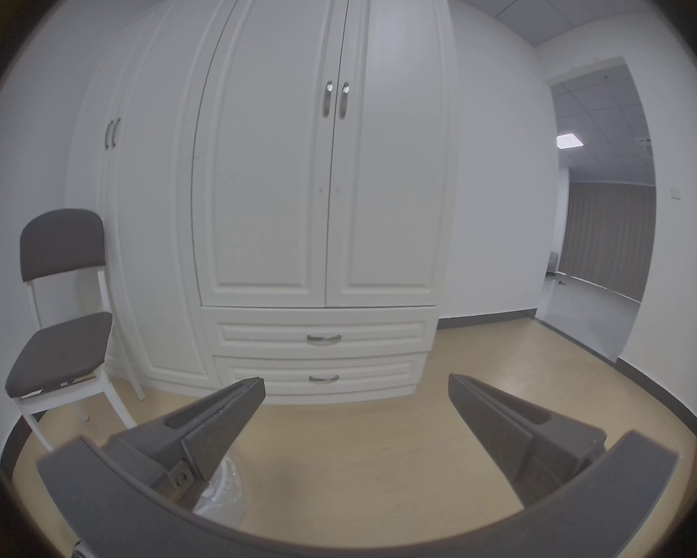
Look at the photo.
Operator: How far off is point (468, 208) from whoever took this picture, in m?
Robot: 1.144 m
Operator: How far off is point (264, 260) from whoever took this picture, in m?
Robot: 0.544 m
Operator: How far off is point (185, 279) from whoever took this picture, in m?
Robot: 0.518 m
Operator: How far off is point (391, 385) from whoever took this picture, in m?
Robot: 0.748 m
